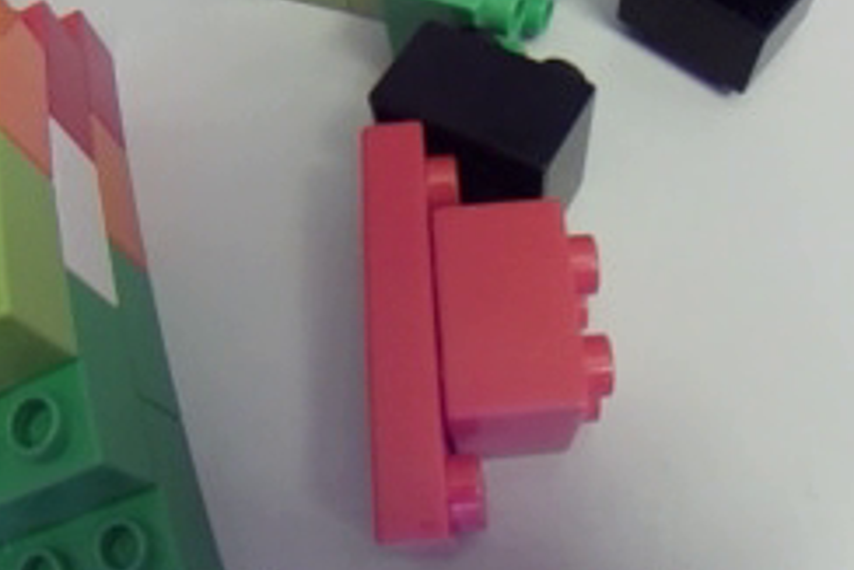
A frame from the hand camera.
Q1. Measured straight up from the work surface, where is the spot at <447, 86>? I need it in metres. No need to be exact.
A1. around 0.03 meters

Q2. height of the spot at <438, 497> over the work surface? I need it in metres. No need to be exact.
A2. around 0.03 meters

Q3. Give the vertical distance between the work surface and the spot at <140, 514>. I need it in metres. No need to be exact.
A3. around 0.02 meters

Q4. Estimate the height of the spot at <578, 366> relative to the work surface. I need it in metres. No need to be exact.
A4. around 0.03 meters

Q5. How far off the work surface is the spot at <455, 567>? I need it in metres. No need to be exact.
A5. around 0.00 meters

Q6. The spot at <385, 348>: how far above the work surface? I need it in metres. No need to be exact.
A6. around 0.03 meters

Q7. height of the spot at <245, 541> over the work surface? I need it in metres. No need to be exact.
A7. around 0.00 meters

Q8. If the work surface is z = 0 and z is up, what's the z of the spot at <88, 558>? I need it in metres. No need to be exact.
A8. around 0.02 meters

